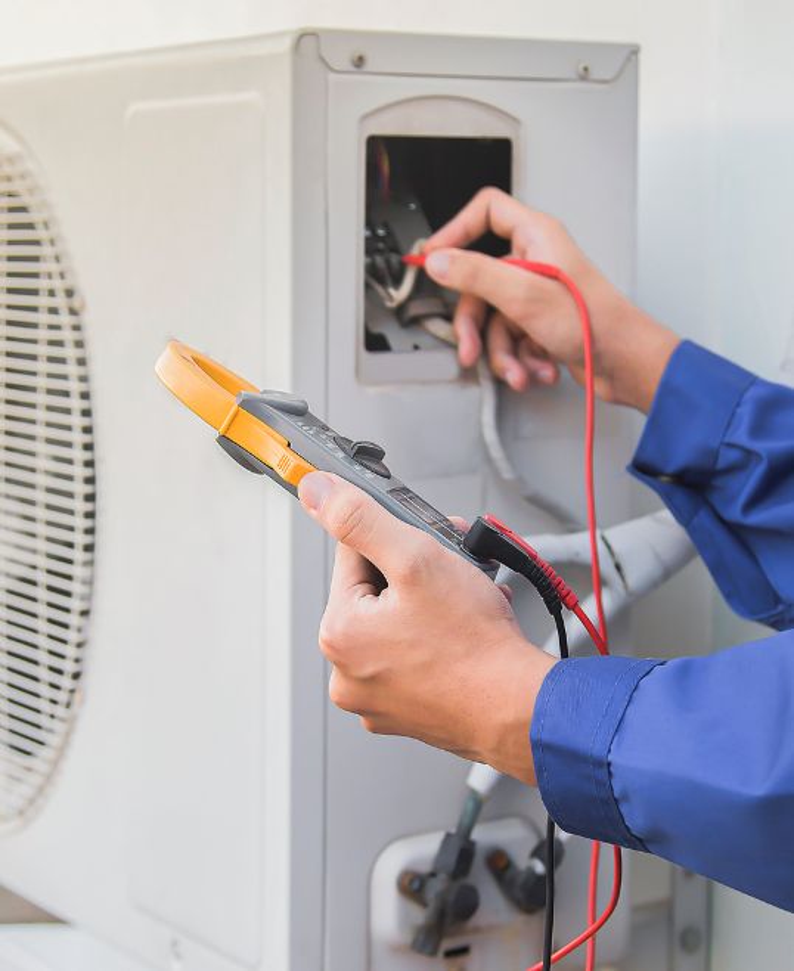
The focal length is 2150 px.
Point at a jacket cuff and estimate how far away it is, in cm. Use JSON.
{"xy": [583, 743], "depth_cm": 103.1}
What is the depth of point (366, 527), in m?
1.035
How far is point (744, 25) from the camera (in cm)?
148.4
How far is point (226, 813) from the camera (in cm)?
131.0
